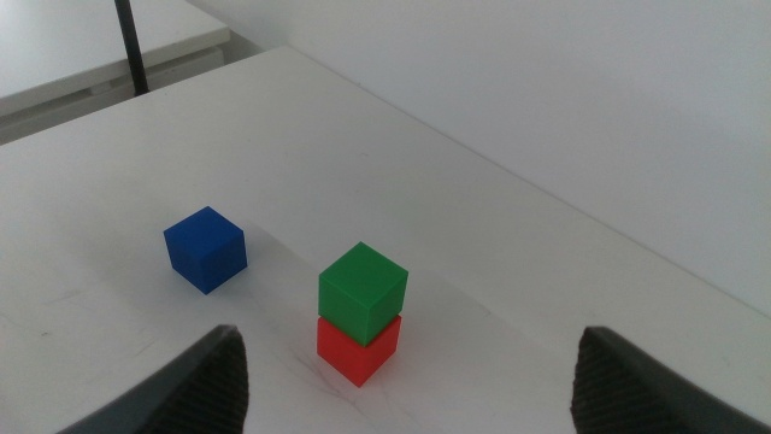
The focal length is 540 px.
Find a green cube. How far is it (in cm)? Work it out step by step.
Position in the image: (363, 282)
Edge pixels: (336, 325), (385, 258)
Apparent span = sqrt((385 - 336)^2 + (325 - 258)^2) = 83 px
Physical span ≈ 6.7 cm
Depth = focal length * physical span / apparent span = 540 * 6.7 / 83 = 43.6 cm
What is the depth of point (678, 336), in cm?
54.2
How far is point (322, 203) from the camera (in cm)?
62.5
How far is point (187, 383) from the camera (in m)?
0.087
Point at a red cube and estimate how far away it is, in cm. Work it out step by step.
Position in the image: (354, 359)
Edge pixels: (318, 352), (394, 351)
Apparent span = sqrt((394 - 318)^2 + (352 - 351)^2) = 76 px
Physical span ≈ 6.6 cm
Depth = focal length * physical span / apparent span = 540 * 6.6 / 76 = 46.9 cm
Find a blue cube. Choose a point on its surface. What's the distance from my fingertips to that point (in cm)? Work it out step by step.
Where the fingertips would meet: pixel (416, 362), depth ≈ 11.9 cm
Blue cube: pixel (205, 239), depth ≈ 50.3 cm
Ahead = object depth - fingertip depth = 50.3 - 11.9 = 38.4 cm
Right of the fingertips ≈ -17.3 cm
Down from the fingertips ≈ -1.1 cm
Distance = sqrt(ahead^2 + right^2 + down^2) = sqrt(38.4^2 + (-17.3)^2 + (-1.1)^2) = 42.1 cm
